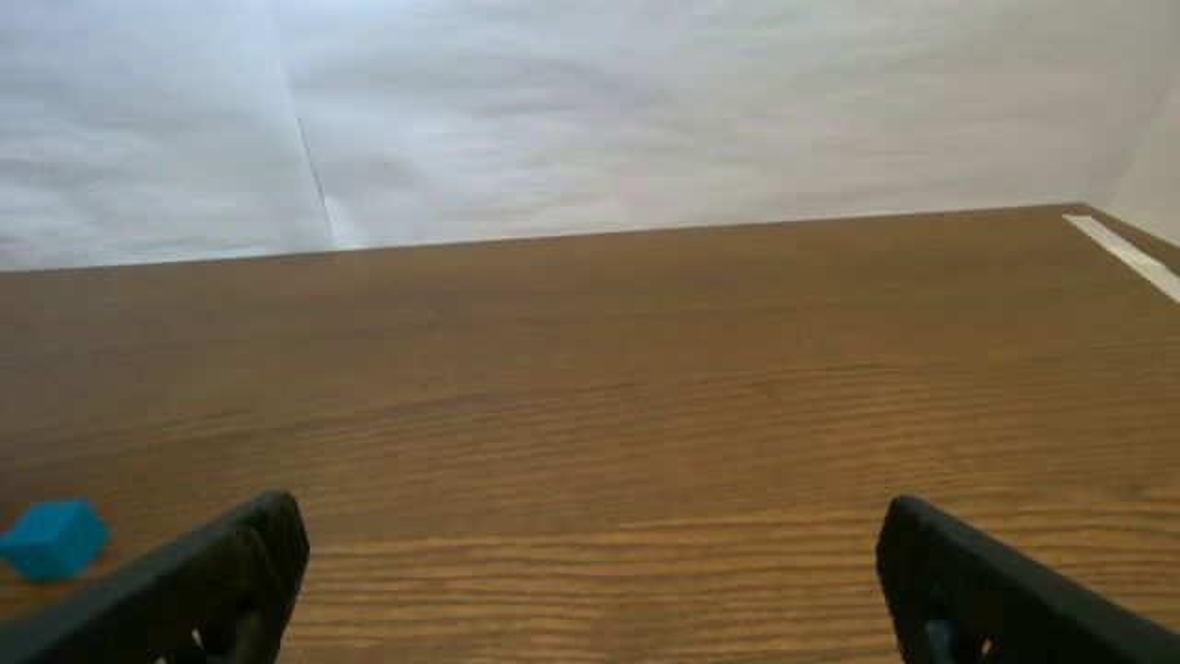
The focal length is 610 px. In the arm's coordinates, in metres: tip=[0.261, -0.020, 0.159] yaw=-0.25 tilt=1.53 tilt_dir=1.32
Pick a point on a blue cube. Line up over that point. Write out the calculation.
Blue cube: pixel (52, 537)
Going straight down, the gripper lands: below the image
Error right in the image ≈ -0.270 m
Error up in the image ≈ 0.126 m
Image right, in the arm's axes = (cos(yaw), sin(yaw)) = (cos(-0.25), sin(-0.25)) = (0.969, -0.247)
Image up, in the arm's axes = (-sin(yaw), cos(yaw)) = (0.247, 0.969)
Move = error right × image right + error up × image up = -0.270 × (0.969, -0.247) + 0.126 × (0.247, 0.969) = (-0.231, 0.189) m
Target = tip + move = (0.261, -0.020) + (-0.231, 0.189) = (0.030, 0.169) m
Distance to move = √((-0.231)² + 0.189²) = 0.298 m
Lined up to begin with (within 0.02 m)? 0.298 ≥ 0.02, so no
